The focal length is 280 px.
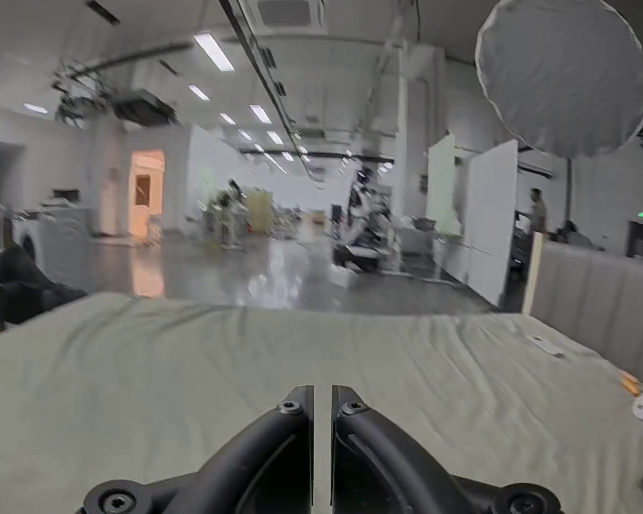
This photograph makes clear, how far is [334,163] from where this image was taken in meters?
7.302

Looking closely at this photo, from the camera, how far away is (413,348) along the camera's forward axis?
31.19 inches

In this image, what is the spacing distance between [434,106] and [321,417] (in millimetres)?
6794

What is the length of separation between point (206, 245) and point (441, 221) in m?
4.629

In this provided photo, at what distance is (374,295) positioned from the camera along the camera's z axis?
3094 mm

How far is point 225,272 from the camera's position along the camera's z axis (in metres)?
3.783

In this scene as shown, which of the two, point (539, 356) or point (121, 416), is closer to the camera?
point (121, 416)

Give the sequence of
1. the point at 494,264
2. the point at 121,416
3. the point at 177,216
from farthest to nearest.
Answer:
the point at 177,216
the point at 494,264
the point at 121,416

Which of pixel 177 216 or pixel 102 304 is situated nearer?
pixel 102 304

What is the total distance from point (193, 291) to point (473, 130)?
22.514 feet

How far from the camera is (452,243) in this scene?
13.391 ft

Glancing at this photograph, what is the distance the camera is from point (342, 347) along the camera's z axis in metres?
0.792

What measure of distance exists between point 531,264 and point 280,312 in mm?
1146

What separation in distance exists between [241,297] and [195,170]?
202.33 inches

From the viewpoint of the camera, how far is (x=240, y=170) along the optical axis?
7441 mm

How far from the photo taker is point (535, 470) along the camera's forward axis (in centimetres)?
29.7

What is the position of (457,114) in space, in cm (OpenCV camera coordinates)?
(322.1, -342.6, 575.7)

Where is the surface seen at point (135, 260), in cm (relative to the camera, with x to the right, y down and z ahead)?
(-303.6, 4.7, 401.2)

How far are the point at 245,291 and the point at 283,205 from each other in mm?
4744

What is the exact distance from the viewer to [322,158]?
7.296m

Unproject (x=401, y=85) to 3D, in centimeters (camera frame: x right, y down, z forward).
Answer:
(184.1, -398.7, 564.4)

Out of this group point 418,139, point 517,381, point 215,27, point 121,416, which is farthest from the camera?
point 418,139

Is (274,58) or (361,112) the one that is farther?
(361,112)
